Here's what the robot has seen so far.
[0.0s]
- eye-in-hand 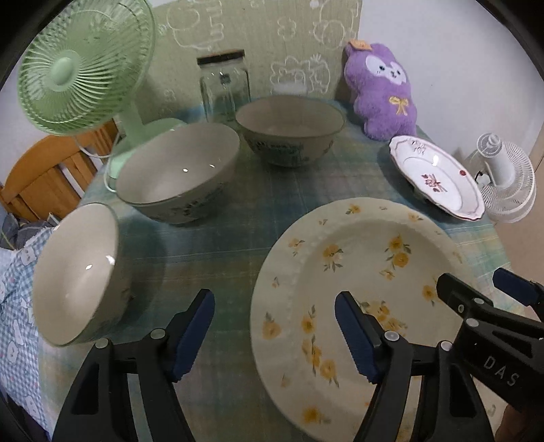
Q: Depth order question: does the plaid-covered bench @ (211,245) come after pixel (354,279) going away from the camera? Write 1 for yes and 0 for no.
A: 1
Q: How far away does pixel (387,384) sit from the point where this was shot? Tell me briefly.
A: I'd estimate 4.5 cm.
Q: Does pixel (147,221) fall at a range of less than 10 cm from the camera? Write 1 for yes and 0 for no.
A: 0
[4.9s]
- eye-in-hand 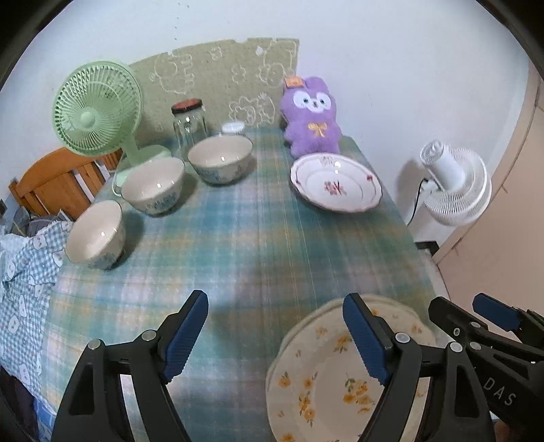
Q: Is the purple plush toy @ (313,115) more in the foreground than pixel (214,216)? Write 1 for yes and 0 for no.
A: 0
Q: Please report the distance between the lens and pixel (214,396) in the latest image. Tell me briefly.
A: Pixel (214,396) in the latest image sits about 18.0 cm away.
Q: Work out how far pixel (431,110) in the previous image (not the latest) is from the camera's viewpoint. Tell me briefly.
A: It's roughly 36.3 cm from the lens.
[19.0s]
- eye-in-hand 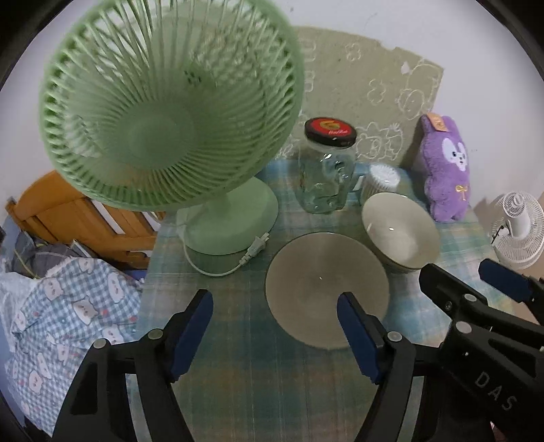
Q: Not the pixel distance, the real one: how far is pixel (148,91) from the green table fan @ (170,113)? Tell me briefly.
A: Looks like 2.1 cm.
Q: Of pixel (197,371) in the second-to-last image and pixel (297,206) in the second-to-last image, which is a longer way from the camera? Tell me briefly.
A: Pixel (297,206) in the second-to-last image, it's more distant.
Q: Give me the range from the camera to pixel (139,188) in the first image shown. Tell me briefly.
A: It's about 17.1 cm away.
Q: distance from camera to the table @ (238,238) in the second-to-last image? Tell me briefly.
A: That's 31.6 cm.
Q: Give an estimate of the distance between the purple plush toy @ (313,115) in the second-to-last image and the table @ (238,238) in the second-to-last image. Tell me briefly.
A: I'd say 31.3 cm.
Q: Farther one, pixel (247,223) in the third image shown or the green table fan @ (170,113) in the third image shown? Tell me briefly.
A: Farther: pixel (247,223) in the third image shown
